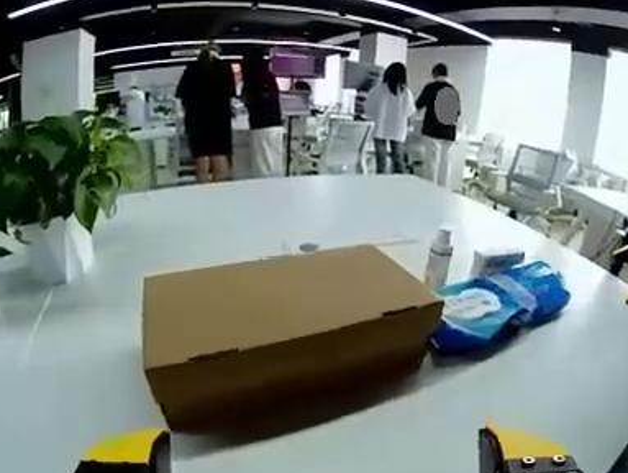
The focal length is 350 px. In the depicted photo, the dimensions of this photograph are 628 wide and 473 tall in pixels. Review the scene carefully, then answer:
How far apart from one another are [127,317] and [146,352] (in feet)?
0.743

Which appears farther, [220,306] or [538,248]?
[538,248]

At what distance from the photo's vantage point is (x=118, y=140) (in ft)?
1.857

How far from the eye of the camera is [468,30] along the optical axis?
461.2 centimetres

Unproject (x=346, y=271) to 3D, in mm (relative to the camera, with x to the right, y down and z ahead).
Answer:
(37, 40, 391)

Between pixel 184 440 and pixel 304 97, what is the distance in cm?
376.1

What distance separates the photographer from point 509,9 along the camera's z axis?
11.389ft

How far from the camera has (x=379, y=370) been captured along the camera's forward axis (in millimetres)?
346

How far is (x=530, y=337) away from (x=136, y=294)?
0.608 meters

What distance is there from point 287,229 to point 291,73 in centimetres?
295.5

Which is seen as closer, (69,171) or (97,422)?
(97,422)

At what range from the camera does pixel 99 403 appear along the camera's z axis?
0.953 feet

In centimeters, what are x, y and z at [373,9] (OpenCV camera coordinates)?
(95.7, -399.0, 503.0)

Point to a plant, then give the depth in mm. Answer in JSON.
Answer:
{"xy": [43, 173], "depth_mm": 401}

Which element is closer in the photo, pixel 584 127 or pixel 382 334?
pixel 382 334

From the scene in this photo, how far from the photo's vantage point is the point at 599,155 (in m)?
3.593

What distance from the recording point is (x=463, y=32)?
16.429ft

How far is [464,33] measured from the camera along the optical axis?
5041 millimetres

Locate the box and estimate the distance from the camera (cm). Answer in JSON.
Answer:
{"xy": [279, 326], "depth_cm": 29.4}
